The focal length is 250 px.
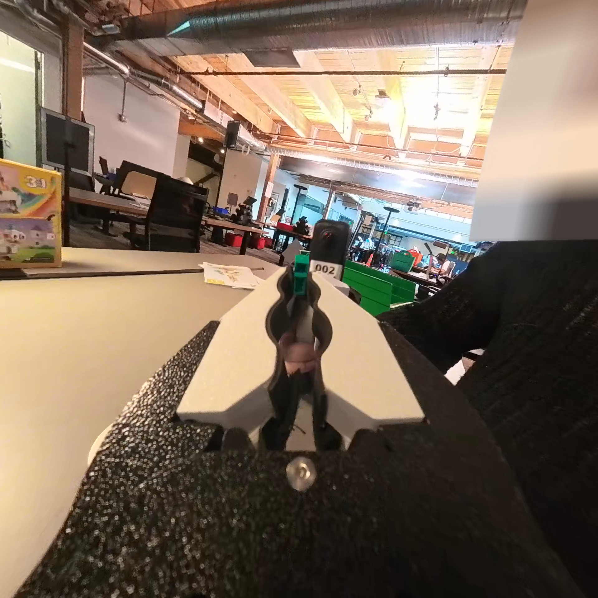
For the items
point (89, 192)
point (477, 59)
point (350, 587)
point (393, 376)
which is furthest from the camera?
point (477, 59)

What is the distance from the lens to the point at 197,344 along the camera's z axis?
85mm

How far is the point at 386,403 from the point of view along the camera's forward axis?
67 millimetres

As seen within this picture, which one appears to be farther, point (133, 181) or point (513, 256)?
point (133, 181)

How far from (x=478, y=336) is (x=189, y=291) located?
462mm

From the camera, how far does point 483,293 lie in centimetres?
31.6

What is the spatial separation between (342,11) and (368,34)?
10.68 inches

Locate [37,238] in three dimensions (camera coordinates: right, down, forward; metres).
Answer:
(-0.382, -0.088, 0.367)

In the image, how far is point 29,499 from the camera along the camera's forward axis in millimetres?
128

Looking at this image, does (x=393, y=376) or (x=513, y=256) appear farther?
(x=513, y=256)

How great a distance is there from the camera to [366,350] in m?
0.083

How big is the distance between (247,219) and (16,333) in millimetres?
3795

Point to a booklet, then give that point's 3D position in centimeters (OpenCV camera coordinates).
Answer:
(230, 275), at (-17.2, -5.8, 62.4)

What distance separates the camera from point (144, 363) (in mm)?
247

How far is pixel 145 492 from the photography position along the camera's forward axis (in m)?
0.047

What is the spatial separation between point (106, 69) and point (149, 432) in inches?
263.56

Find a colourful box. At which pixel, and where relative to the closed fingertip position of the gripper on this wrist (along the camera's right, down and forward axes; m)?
(29, 216), offset (-0.377, -0.100, 0.199)

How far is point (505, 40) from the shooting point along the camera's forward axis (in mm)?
1854

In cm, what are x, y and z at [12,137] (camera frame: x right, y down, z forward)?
(-496.9, -280.2, 435.3)
